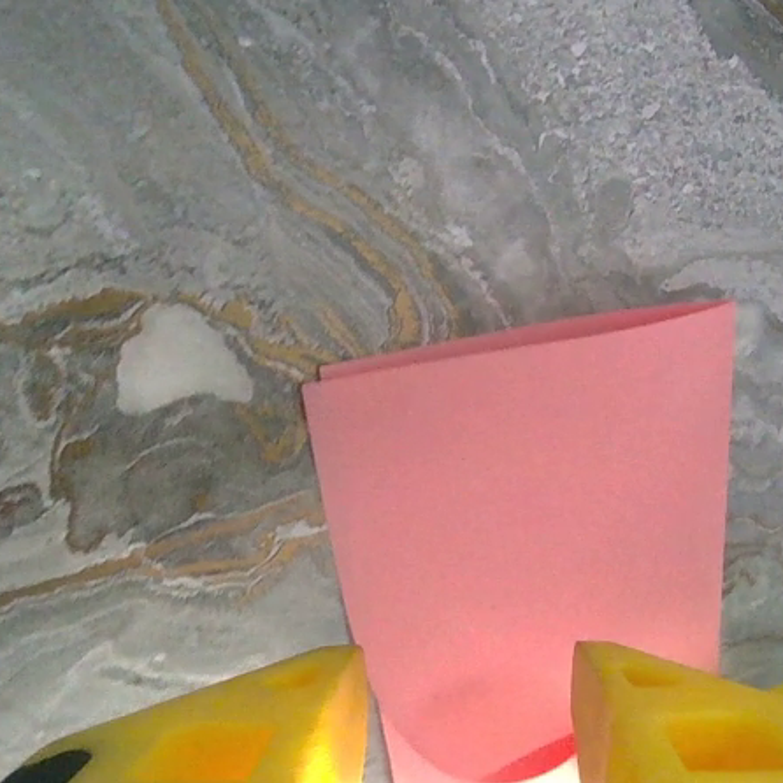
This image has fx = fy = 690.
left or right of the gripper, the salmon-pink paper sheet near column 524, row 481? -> right
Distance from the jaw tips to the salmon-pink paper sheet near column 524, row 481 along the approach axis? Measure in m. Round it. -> approx. 0.06 meters
